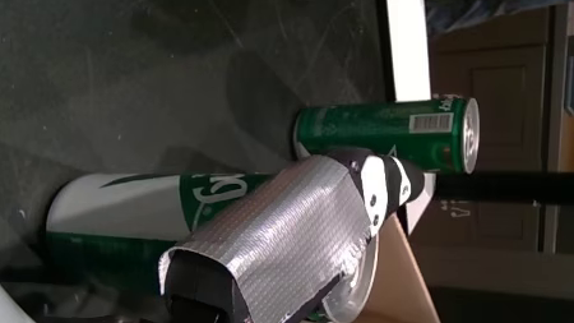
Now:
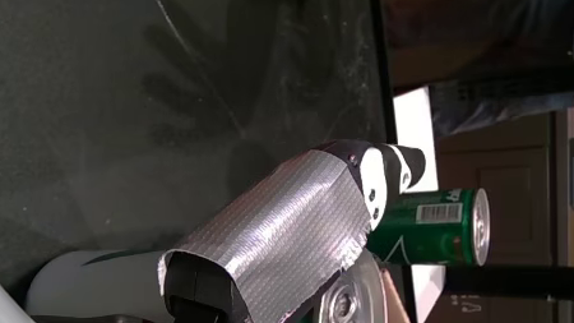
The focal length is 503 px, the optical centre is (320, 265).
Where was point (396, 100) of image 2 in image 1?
[389, 0]
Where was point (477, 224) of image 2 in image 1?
[467, 133]
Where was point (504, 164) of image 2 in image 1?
[499, 64]
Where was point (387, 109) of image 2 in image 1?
[380, 11]
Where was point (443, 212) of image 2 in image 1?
[434, 122]
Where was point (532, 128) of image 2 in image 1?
[530, 24]
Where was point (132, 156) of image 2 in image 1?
[135, 71]
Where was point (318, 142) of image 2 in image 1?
[311, 49]
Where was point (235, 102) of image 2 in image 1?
[230, 11]
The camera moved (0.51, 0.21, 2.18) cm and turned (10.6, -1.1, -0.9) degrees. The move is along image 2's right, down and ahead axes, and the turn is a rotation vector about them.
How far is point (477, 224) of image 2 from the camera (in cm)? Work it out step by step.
In image 1: (467, 133)
Lens distortion: small
With the camera's turn undone = (467, 133) rotated by (-10.6, 1.1, 0.9) degrees = (474, 231)
Parallax in y = 231 − 224 = 7 px, too small to triangulate
Depth ≈ 32.1 cm
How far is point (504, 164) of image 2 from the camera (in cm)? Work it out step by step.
In image 1: (499, 64)
Lens distortion: small
With the camera's turn undone = (499, 64) rotated by (-10.6, 1.1, 0.9) degrees = (502, 167)
Parallax in y = 167 − 164 = 3 px, too small to triangulate
Depth ≈ 181.0 cm
